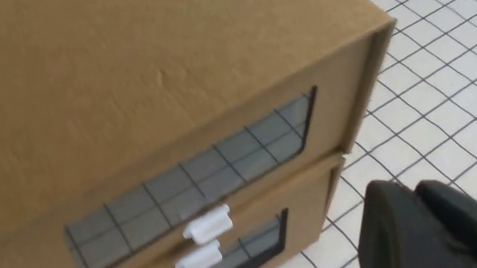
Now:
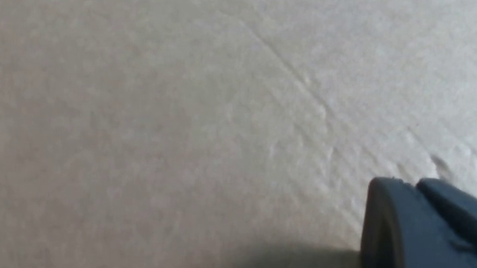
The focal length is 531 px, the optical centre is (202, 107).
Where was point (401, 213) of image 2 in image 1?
on the gripper
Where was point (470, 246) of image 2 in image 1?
on the gripper
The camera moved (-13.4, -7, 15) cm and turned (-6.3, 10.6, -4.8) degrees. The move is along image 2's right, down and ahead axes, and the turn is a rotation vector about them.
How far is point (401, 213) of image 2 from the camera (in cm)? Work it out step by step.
In image 1: it moves with the camera, so can't triangulate
Depth by eye ~ 9.9 cm
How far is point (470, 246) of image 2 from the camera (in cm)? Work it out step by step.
In image 1: it moves with the camera, so can't triangulate
Depth by eye ~ 8.8 cm
